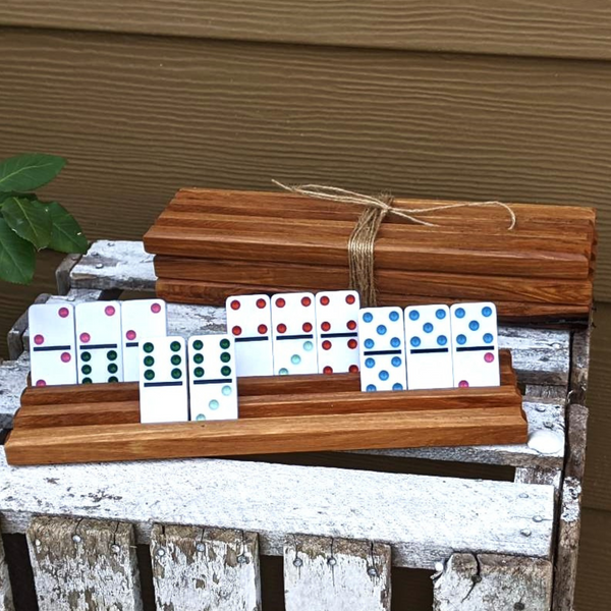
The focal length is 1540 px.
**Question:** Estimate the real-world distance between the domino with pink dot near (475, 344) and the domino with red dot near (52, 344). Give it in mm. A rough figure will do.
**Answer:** 233 mm

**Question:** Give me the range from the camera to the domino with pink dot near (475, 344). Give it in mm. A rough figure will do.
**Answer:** 841 mm

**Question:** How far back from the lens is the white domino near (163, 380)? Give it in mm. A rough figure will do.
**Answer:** 833 mm

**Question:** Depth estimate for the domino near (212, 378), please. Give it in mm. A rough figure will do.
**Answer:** 834 mm

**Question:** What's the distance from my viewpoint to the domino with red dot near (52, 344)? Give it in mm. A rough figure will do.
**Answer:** 858 mm

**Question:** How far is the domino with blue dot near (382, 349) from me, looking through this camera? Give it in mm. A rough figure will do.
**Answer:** 843 mm

